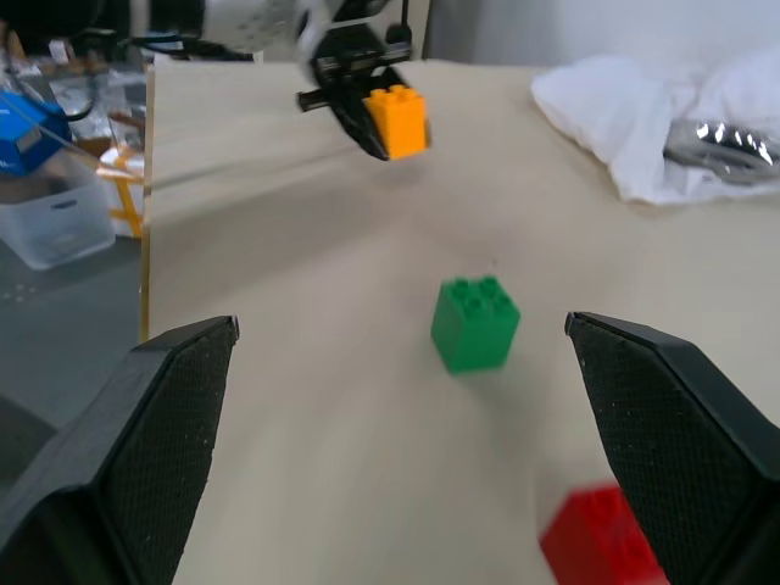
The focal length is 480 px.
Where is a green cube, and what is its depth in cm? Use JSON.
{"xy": [478, 317], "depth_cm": 23.5}
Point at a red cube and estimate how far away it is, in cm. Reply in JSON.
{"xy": [594, 542], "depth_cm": 15.6}
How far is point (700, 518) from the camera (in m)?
0.063
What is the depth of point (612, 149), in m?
0.479
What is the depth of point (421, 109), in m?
0.346
